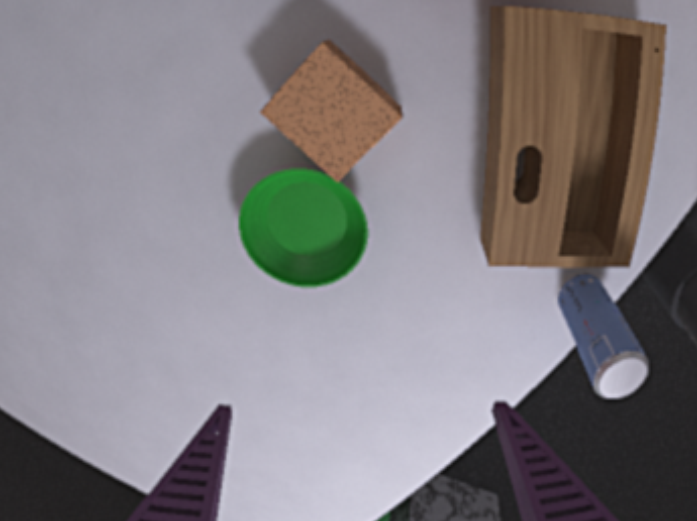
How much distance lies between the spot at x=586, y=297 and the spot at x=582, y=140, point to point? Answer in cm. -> 14.8
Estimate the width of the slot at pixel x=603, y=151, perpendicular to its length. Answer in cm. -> 5.4
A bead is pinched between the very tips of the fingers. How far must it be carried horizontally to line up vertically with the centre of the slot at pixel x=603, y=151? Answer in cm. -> 18.1
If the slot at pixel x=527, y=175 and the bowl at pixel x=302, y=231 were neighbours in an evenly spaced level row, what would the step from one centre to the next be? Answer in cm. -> 20.2
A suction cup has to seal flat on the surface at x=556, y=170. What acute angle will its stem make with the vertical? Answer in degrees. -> 0
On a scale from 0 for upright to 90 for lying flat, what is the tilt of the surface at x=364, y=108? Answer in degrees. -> 90
